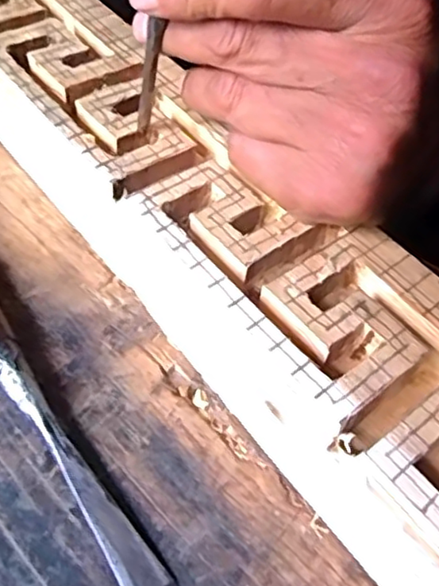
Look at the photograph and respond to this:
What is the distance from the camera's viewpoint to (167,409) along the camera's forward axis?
0.712ft

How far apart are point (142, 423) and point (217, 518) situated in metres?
0.039

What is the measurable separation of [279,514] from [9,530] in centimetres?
8.1

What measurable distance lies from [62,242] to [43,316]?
0.119 feet

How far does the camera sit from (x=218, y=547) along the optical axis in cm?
19.3

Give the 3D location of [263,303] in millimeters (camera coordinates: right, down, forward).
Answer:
(15, 3, 216)

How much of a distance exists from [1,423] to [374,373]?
0.121 metres

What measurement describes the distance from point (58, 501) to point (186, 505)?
39mm

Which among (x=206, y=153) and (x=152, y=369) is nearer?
(x=152, y=369)

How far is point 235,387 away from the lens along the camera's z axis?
0.206m

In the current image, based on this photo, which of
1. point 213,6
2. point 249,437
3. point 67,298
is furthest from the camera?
point 67,298

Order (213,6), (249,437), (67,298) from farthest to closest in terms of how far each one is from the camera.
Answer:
(67,298)
(249,437)
(213,6)

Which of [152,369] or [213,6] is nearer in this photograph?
[213,6]

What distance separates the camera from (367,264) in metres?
0.223

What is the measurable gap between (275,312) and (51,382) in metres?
0.080

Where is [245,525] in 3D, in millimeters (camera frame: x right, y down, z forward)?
(8, 70, 197)

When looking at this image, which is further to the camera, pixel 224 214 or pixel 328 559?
pixel 224 214

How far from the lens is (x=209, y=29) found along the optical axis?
0.662 ft

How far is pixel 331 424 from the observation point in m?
0.186

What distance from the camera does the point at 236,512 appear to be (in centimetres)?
19.9

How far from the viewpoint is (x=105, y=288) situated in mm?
244

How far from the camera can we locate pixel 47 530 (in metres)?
0.192

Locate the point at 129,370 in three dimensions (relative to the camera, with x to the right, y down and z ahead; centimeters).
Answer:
(-3.2, 2.7, 22.4)
